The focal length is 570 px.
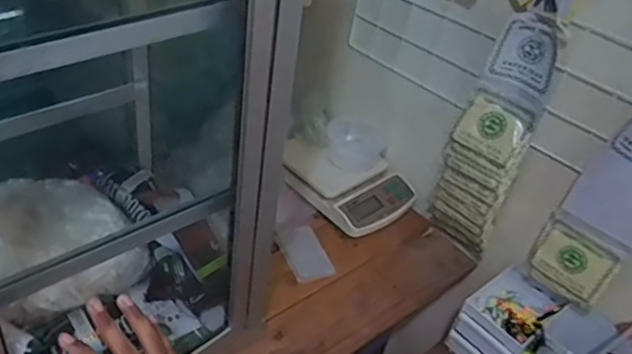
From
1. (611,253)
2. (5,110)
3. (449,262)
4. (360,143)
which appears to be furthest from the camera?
(360,143)

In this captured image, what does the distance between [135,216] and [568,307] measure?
599 mm

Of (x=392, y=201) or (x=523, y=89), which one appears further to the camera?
(x=392, y=201)

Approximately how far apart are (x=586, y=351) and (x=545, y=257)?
0.13 meters

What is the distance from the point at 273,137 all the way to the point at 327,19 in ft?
1.64

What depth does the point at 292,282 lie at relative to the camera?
0.83 m

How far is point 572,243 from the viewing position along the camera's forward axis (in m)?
0.83

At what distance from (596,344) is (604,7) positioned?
1.443 ft

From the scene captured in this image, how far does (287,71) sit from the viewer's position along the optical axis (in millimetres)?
502

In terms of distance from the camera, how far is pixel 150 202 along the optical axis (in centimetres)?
67.5

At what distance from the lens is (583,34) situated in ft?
2.41

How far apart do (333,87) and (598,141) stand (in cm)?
41.1

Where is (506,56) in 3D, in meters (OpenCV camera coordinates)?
(0.246, -0.161, 0.798)

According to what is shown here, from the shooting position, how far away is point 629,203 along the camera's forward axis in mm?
755

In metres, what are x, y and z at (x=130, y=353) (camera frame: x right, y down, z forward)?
(-0.160, 0.152, 0.482)

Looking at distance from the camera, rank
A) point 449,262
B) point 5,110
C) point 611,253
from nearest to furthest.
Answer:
1. point 5,110
2. point 611,253
3. point 449,262

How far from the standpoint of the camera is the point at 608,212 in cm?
77.5

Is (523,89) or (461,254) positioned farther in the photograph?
(461,254)

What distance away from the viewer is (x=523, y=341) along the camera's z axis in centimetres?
82.5

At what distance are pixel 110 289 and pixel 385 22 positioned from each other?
1.875ft

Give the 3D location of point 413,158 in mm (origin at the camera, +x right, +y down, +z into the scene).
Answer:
(153, -32, 976)

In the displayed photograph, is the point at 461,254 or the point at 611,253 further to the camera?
the point at 461,254

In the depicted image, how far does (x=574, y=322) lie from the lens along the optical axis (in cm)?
85.2
